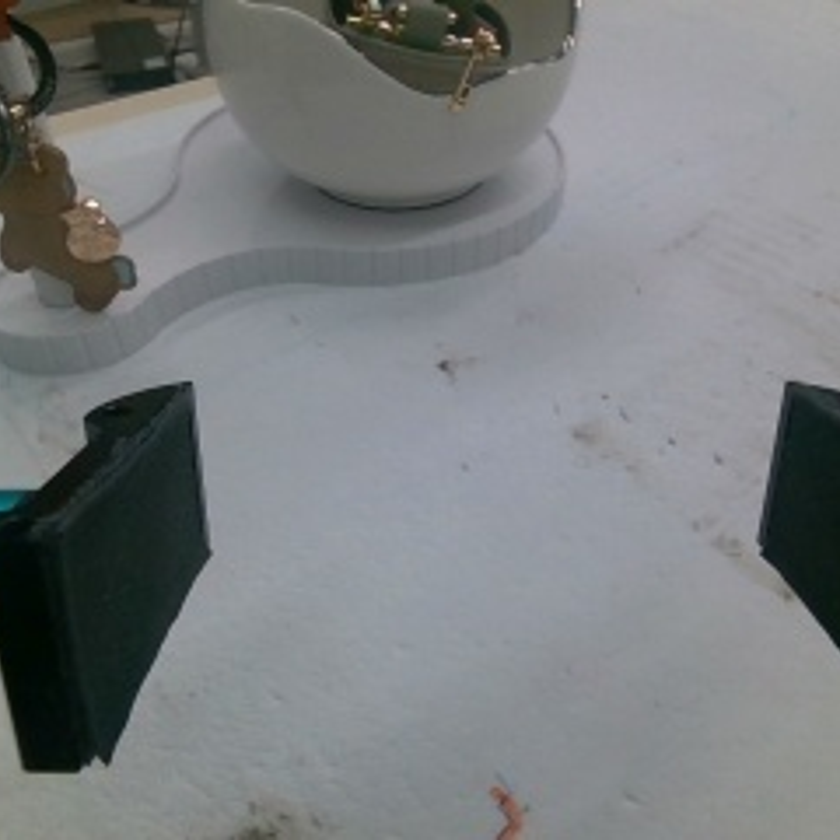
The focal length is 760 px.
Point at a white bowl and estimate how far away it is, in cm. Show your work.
Position in the image: (369, 134)
Edges: (229, 103), (558, 103)
Size in the image = 558 - 229 = 329 px
Actual size ≈ 11.5 cm
Distance from the camera = focal length × actual size / size in the image = 760 × 11.5 / 329 = 26.6 cm
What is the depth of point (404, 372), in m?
0.246
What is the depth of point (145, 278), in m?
0.260
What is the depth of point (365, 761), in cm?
15.9
